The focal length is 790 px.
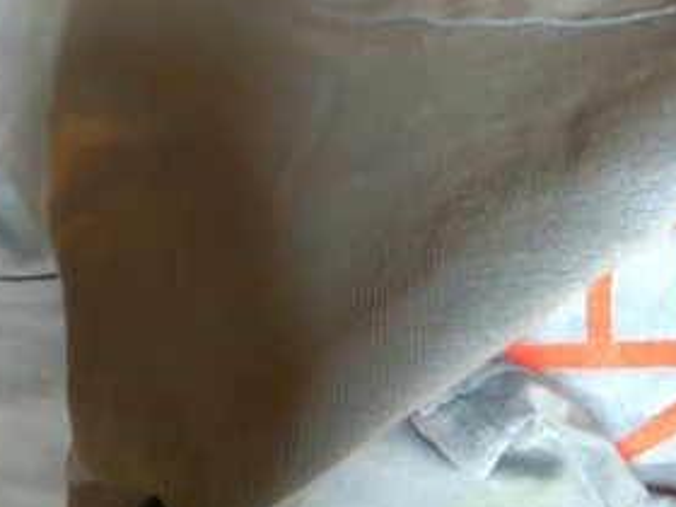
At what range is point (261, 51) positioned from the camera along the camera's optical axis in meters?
0.201

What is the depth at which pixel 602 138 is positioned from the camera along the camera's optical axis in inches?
8.23

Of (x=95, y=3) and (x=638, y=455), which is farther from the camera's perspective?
(x=638, y=455)

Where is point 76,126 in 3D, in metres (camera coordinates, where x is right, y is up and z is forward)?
(-0.069, 0.034, 0.200)

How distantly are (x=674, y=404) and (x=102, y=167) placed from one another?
0.171 m

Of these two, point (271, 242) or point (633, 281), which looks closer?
point (271, 242)

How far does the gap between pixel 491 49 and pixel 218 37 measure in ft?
0.226

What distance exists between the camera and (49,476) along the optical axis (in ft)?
0.770

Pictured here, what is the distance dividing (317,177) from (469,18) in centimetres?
5.4

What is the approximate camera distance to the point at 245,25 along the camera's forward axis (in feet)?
0.651

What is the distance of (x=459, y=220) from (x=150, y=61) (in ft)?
0.293

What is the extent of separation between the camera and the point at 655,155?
0.688ft

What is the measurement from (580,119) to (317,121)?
0.065m

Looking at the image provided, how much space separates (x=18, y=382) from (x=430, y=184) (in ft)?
0.439

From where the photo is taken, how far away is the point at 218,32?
0.648 feet

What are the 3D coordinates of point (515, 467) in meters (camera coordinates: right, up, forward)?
(0.049, -0.061, 0.236)

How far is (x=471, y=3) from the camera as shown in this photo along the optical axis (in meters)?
0.205

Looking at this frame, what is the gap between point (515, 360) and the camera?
23.0 centimetres

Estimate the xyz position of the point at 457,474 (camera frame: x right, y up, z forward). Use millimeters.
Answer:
(33, -64, 236)

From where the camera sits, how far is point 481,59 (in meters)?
0.208

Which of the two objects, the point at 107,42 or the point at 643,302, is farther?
the point at 643,302
